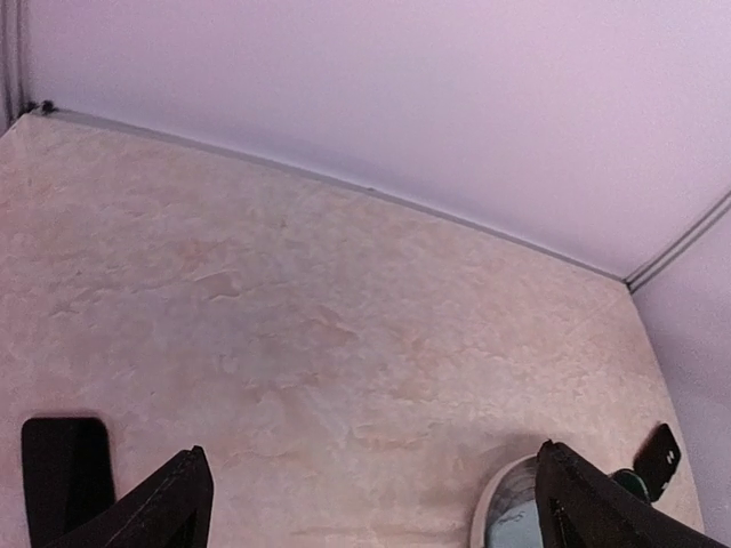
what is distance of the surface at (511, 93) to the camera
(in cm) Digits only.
45.7

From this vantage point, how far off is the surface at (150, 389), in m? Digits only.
0.277

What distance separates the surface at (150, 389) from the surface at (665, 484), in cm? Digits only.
69.5

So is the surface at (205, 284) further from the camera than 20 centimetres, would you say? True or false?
true

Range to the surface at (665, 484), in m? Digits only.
0.444

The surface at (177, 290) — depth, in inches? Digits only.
13.4

